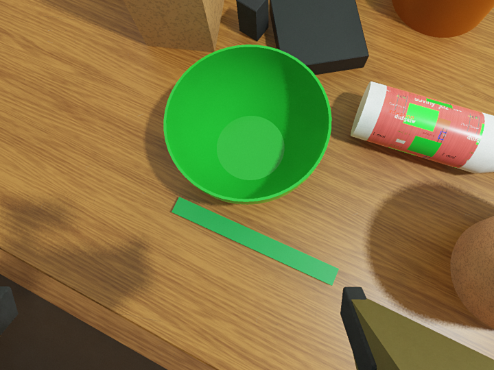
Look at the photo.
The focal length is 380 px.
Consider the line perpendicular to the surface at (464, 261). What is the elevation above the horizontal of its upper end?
about 4°

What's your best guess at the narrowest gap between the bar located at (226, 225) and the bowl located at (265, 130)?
about 1.0 inches

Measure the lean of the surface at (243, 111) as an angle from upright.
about 47°

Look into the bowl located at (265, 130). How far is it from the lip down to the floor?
about 2.9 inches

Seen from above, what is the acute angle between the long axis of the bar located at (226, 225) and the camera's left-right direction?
about 25°

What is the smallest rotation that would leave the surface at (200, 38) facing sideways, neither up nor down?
about 0°

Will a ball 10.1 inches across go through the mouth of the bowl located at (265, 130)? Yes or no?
no

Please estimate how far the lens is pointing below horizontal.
about 76°

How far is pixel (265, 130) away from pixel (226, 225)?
about 4.3 inches

